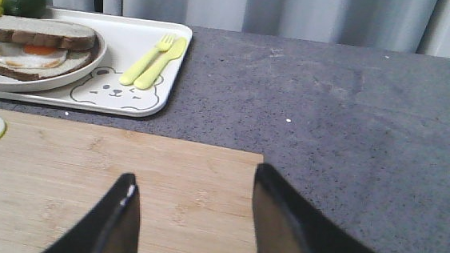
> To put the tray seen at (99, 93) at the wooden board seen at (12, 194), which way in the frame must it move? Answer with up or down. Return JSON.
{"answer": "down"}
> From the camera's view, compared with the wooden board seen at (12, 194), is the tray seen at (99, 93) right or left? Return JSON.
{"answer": "right"}
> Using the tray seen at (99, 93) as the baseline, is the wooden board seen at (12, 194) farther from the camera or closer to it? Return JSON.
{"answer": "closer"}
